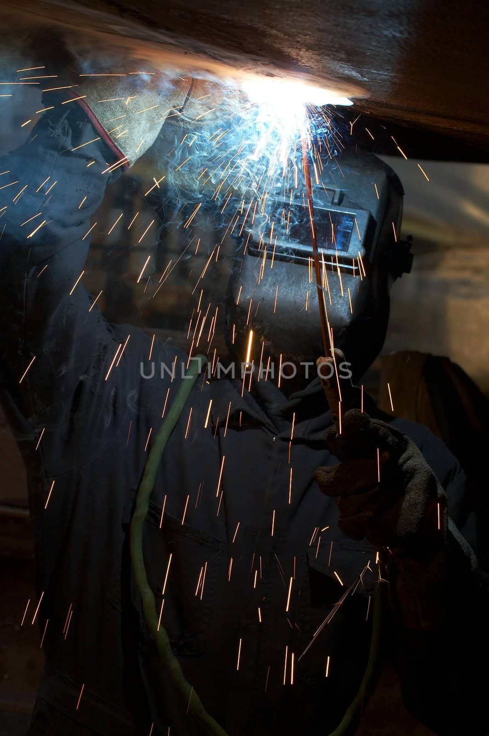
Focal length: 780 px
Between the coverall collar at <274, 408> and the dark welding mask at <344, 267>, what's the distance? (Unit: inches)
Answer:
Estimated: 8.7 in.
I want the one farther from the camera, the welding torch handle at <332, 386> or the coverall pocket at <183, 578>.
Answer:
The coverall pocket.
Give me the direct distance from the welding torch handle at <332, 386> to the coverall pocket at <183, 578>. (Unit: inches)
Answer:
Somewhere around 15.2 in.
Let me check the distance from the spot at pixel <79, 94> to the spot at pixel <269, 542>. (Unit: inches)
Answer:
I get 25.0 in.
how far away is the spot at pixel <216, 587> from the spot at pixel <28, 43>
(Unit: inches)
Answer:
It's about 29.6 in.
